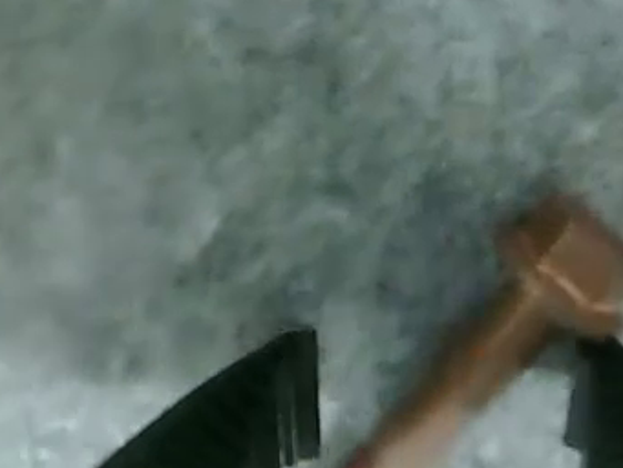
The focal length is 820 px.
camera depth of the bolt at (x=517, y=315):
11.4cm.
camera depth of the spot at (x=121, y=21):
10.2cm.
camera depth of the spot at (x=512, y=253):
11.2cm.
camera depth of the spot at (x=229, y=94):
10.6cm.
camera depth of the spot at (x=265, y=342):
12.2cm.
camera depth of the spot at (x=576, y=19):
10.3cm.
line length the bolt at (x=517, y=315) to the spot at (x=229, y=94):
5.0cm.
